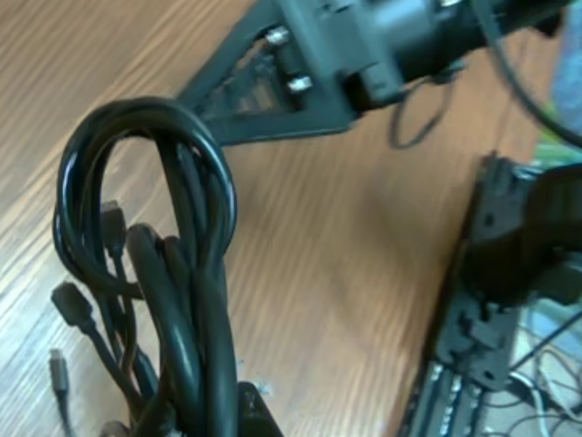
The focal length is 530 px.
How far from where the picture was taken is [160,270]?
9.9 centimetres

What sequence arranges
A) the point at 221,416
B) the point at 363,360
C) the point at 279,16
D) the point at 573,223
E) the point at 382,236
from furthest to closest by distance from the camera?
the point at 382,236 > the point at 363,360 > the point at 573,223 > the point at 279,16 > the point at 221,416

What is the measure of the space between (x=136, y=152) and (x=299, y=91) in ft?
0.910

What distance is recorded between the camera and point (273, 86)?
0.721 feet

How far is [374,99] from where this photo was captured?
0.756 feet

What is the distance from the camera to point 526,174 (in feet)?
1.949

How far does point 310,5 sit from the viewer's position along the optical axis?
0.205 m

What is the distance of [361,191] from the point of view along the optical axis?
20.71 inches

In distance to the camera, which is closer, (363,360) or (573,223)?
(573,223)

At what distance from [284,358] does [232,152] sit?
7.55 inches

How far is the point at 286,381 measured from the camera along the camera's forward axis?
0.425 meters

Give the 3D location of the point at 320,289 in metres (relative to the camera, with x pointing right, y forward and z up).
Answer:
(0.024, 0.468, -0.062)

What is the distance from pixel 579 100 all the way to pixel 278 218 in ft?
2.458

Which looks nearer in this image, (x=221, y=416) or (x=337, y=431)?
(x=221, y=416)

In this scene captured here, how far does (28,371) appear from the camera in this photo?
13.93 inches

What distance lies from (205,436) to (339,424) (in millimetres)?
378

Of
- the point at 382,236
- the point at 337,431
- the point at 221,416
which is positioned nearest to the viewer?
the point at 221,416

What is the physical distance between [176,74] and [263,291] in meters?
0.225

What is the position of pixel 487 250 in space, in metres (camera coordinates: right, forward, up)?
(0.168, 0.482, -0.028)

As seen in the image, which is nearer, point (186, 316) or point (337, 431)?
point (186, 316)

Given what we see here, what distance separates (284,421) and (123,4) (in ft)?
1.374

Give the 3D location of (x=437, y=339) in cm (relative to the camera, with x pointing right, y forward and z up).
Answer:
(12.3, 46.6, -10.3)

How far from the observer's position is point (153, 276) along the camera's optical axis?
9.7 cm
